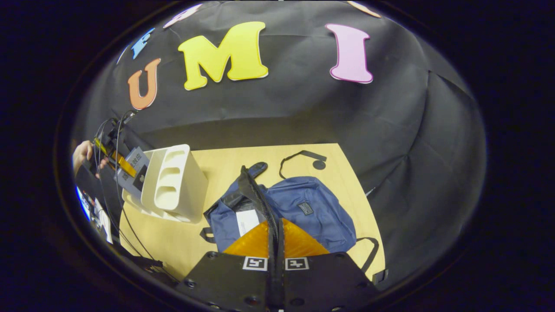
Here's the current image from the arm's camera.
Depth of the point at (x=320, y=170) minus depth of the point at (x=370, y=228)? Use metres. Answer in a sentence. Answer: The extra depth of the point at (x=320, y=170) over the point at (x=370, y=228) is 0.218 m.
Depth of the point at (x=343, y=118) minus depth of the point at (x=177, y=224)? Use metres. Answer in a sentence. Answer: The extra depth of the point at (x=343, y=118) over the point at (x=177, y=224) is 0.133 m.
Depth of the point at (x=398, y=170) minus depth of the point at (x=276, y=196)? Use metres. Answer in a sentence. Answer: The extra depth of the point at (x=398, y=170) over the point at (x=276, y=196) is 0.137 m.
